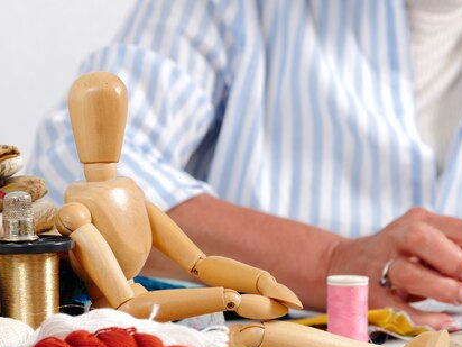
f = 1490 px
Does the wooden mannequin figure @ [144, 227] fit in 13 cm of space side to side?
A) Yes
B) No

A) Yes

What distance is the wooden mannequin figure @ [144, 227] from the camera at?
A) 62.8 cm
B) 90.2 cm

B) 90.2 cm

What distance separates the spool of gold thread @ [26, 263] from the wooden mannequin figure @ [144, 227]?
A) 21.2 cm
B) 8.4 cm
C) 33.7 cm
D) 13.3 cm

B) 8.4 cm

